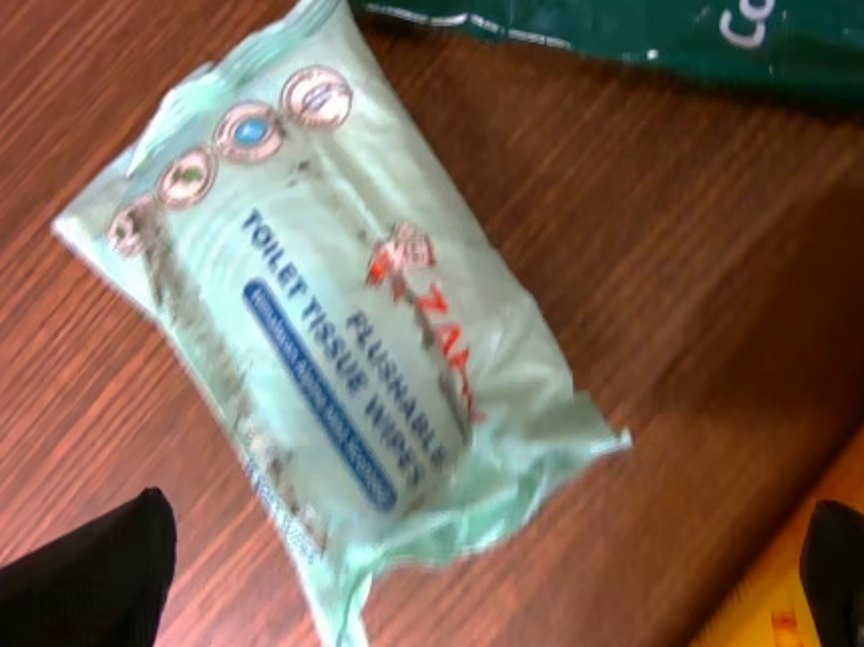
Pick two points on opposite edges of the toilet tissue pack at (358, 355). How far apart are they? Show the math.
Real size ≈ 11.3 cm
Edge pixels: (182, 82), (483, 548)
Size in pixels = √((483 − 182)² + (548 − 82)²) = 555 px
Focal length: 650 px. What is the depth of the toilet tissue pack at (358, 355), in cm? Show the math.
Distance = focal length × real size / size in pixels = 650 × 11.3 / 555 = 13.2 cm
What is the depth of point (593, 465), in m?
0.150
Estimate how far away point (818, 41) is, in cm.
13.9
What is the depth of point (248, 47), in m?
0.135
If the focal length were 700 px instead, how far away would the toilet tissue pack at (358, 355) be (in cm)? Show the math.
Distance = focal length × real size / size in pixels = 700 × 11.3 / 555 = 14.3 cm
